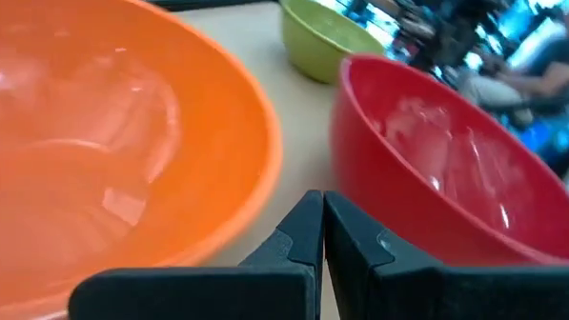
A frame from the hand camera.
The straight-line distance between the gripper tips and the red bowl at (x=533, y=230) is 29.1 centimeters.
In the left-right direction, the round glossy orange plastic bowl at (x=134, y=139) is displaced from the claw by 13.1 centimeters to the left.
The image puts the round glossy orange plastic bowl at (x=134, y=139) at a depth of 23.3 centimeters.
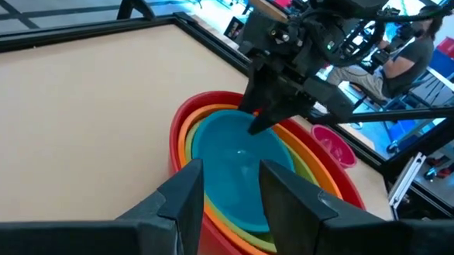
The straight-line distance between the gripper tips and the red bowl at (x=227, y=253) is 11.5 centimeters.
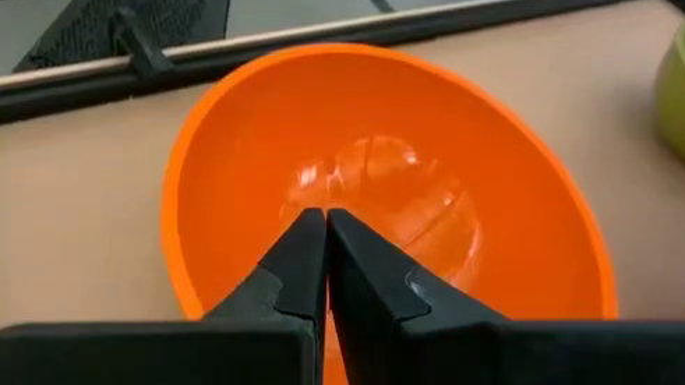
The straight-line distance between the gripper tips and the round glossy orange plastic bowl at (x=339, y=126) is 18.9 centimeters.
